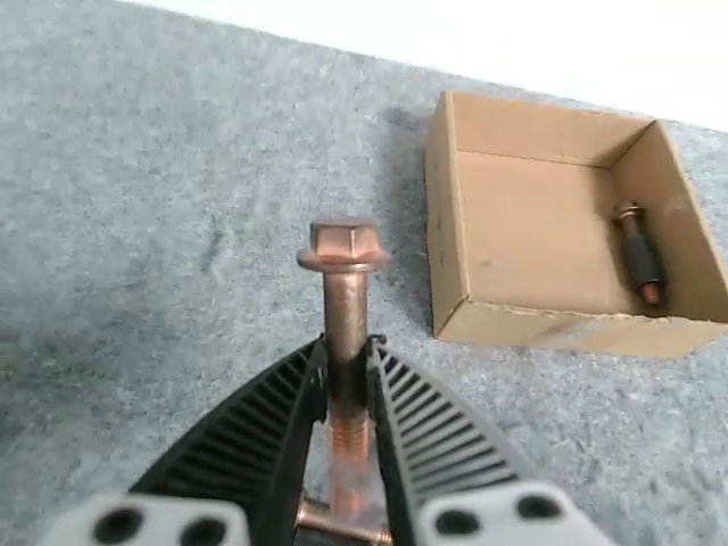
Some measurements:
Q: Distance from camera: which is greater, the spot at pixel 406,104 or the copper bolt at 342,255?
A: The spot at pixel 406,104.
Q: Depth check: which is nearer the camera, the spot at pixel 205,145 or the spot at pixel 203,34?
A: The spot at pixel 205,145.
Q: Is it more than 400 mm from the camera to the spot at pixel 19,288? (Y/N)
A: N.
Q: What's the z-distance of the spot at pixel 383,205 from the camera?
A: Around 330 mm.
Q: Do you think the spot at pixel 17,60 or the spot at pixel 278,312 is closer to the camera?
A: The spot at pixel 278,312.
Q: how far the copper bolt at 342,255 from the spot at pixel 406,104
A: Around 300 mm.
Q: need distance the spot at pixel 383,205 to the spot at pixel 19,288
A: Around 208 mm.
